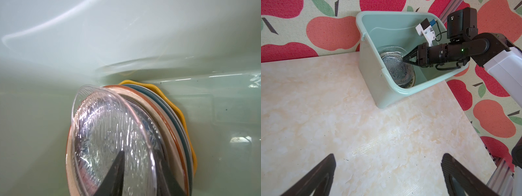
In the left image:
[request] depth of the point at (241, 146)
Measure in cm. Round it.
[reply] Estimated at 12cm.
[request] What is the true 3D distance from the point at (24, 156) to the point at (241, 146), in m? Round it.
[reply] About 0.27m.
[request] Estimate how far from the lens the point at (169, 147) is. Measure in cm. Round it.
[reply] Estimated at 9cm.
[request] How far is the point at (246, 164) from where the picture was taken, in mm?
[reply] It's about 117mm away.
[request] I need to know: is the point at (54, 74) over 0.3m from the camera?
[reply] nope
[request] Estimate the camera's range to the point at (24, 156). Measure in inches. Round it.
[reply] It's about 6in away.
